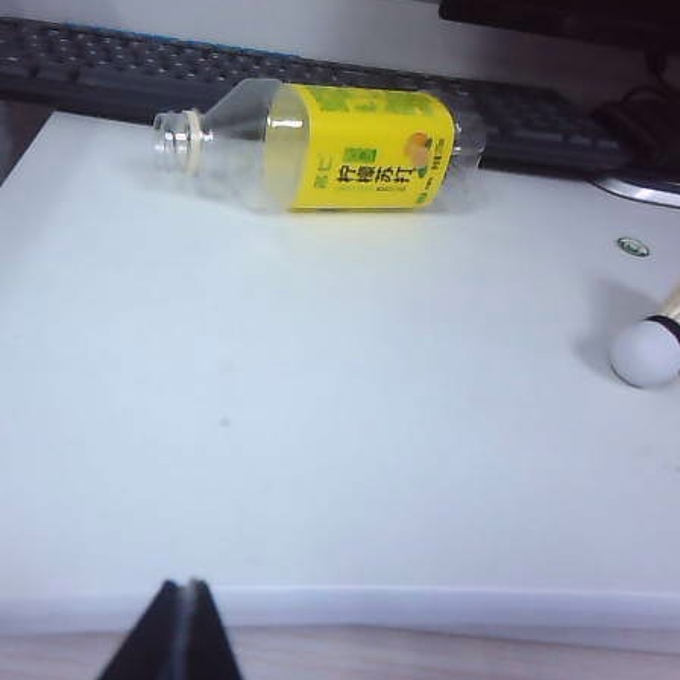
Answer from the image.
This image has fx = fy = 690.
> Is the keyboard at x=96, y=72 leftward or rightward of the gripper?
Left.
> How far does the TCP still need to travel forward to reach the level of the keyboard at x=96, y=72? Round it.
0.40 m.
